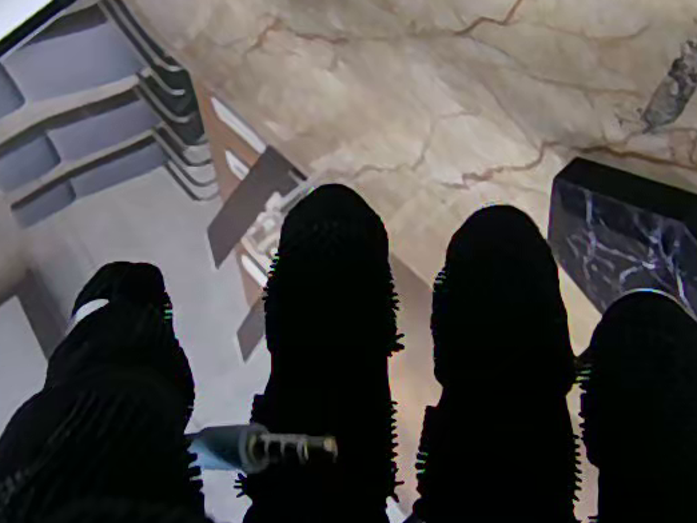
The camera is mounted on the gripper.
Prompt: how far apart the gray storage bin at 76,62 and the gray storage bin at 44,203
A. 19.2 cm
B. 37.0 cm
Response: A. 19.2 cm

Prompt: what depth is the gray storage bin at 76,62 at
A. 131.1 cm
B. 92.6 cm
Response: B. 92.6 cm

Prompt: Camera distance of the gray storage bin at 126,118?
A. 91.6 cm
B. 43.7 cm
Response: A. 91.6 cm

